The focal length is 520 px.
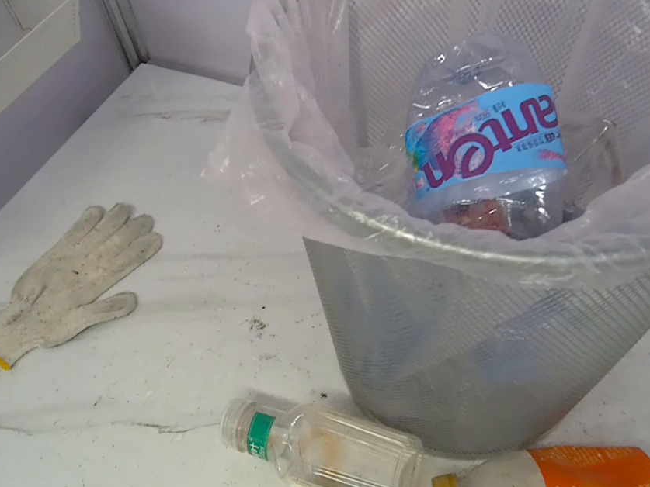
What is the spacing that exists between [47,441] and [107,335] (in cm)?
11.4

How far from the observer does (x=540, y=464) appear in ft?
1.223

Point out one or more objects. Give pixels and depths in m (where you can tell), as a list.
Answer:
- knitted glove [67,284]: 0.564 m
- mesh bin [510,340]
- clear bottle [325,453]
- scuffed marble table [42,471]: 0.442 m

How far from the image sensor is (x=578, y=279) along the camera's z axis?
0.629ft

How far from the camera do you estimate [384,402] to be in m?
0.397

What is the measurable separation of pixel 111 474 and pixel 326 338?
0.229m

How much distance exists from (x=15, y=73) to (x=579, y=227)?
1.837 ft

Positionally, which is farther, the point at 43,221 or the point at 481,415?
the point at 43,221

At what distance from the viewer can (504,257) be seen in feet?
0.638

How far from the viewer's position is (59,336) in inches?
20.52

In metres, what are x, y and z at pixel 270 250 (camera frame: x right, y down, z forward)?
(-0.062, 0.010, 0.576)

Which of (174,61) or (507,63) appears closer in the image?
(507,63)

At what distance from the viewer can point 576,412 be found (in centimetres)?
43.7

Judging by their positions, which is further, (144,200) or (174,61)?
(174,61)

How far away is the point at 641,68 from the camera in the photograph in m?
0.353

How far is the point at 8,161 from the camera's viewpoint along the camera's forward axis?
693mm

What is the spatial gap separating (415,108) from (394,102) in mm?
59

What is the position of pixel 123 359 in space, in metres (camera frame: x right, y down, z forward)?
(-0.207, 0.112, 0.507)
